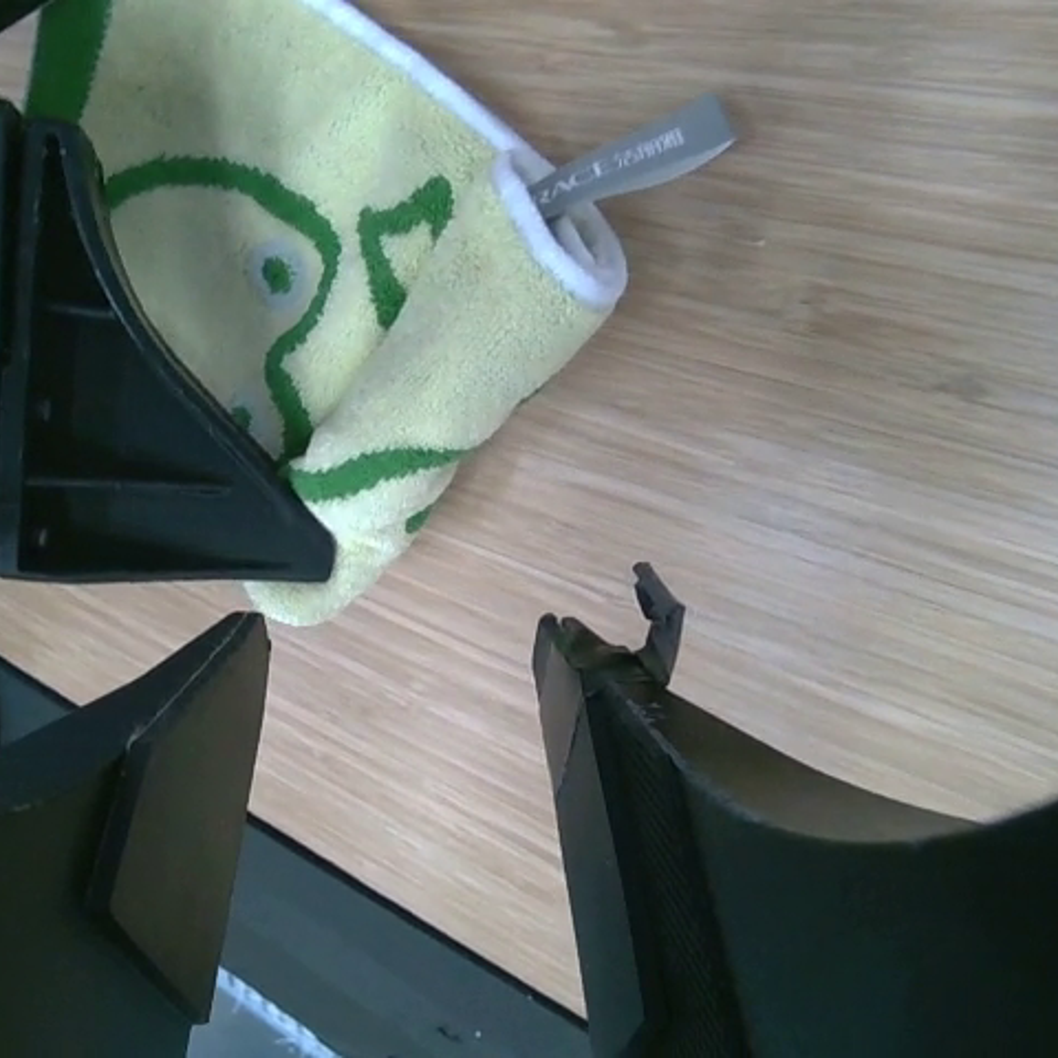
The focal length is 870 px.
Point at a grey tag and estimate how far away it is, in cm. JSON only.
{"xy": [688, 137], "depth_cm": 17.4}
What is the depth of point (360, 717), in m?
0.31
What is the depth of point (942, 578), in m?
0.19
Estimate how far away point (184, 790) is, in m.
0.10
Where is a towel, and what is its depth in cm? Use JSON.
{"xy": [340, 252], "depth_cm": 23.6}
